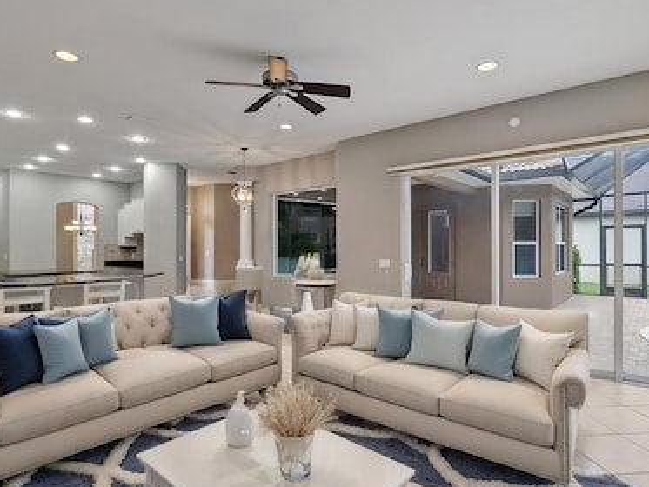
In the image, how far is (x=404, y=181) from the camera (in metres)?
5.43

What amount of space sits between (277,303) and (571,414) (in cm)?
513

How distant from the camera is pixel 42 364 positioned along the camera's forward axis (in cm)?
273

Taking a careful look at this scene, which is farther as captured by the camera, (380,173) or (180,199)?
(180,199)

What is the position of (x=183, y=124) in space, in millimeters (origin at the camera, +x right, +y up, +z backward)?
(-1678, 1425, -5099)

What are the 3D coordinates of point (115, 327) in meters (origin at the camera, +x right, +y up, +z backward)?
(-1.66, -0.67, -3.41)

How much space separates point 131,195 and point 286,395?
29.6 feet

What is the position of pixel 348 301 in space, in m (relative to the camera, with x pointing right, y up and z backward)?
(0.23, -0.55, -3.99)

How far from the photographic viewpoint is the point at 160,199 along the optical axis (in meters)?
7.46

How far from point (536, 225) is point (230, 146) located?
14.1 feet

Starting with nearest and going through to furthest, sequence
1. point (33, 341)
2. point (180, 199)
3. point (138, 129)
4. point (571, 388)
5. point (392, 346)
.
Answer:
point (571, 388), point (33, 341), point (392, 346), point (138, 129), point (180, 199)

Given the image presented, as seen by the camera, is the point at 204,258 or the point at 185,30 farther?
the point at 204,258

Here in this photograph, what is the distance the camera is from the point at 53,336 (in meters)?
2.74

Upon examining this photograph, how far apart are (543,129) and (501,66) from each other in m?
1.05

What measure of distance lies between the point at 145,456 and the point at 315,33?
2740 mm

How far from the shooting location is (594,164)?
428 cm

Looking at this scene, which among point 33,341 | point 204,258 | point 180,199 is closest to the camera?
point 33,341

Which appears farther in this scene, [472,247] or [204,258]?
[204,258]

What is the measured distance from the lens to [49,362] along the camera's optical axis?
271 centimetres

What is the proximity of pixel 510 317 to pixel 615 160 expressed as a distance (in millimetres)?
2197

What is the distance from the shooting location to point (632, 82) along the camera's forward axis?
3.70 metres

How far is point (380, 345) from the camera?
3302 mm

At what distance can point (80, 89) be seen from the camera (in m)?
3.97
